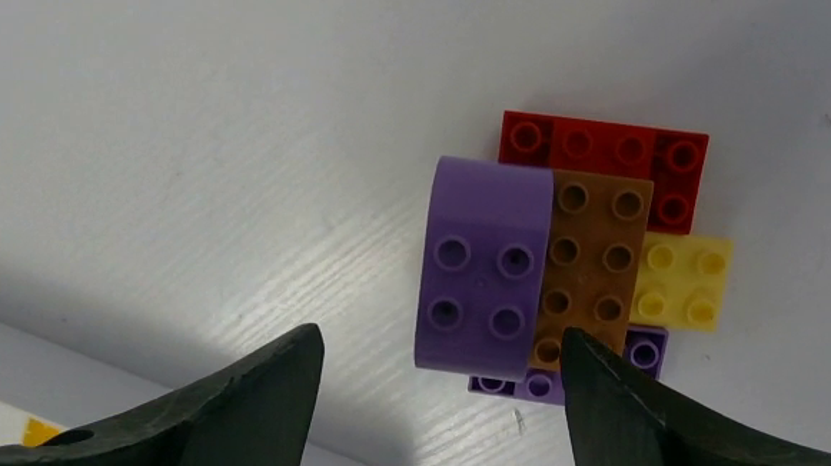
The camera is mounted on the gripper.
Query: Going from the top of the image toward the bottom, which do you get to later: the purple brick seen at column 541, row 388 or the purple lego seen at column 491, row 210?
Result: the purple brick
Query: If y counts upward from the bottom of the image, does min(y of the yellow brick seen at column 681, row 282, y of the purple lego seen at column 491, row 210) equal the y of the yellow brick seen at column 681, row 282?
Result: yes
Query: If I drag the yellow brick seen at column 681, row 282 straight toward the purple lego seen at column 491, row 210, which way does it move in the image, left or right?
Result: left
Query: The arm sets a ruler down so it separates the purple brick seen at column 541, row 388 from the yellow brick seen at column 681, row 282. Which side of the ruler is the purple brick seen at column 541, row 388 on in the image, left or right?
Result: left
